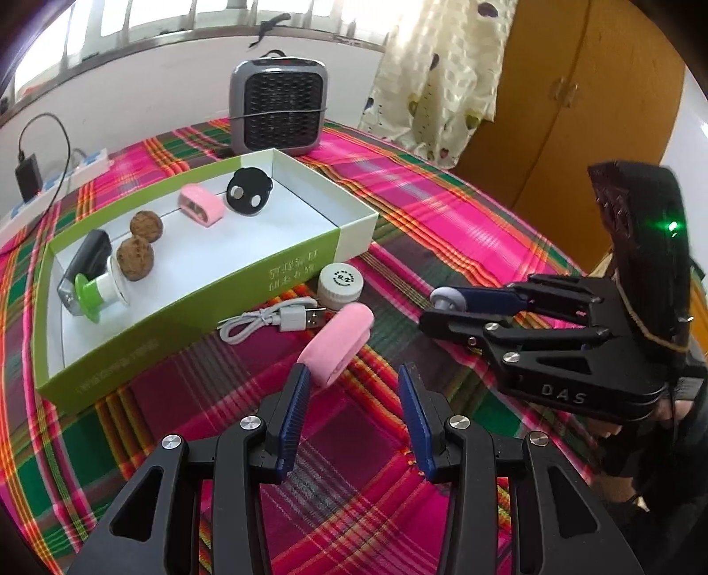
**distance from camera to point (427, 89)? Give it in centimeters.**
59.4

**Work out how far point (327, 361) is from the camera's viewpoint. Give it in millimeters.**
121

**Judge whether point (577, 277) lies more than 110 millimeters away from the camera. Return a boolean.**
true

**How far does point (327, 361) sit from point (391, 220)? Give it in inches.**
6.7

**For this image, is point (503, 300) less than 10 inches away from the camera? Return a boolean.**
true

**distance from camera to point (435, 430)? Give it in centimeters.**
7.4

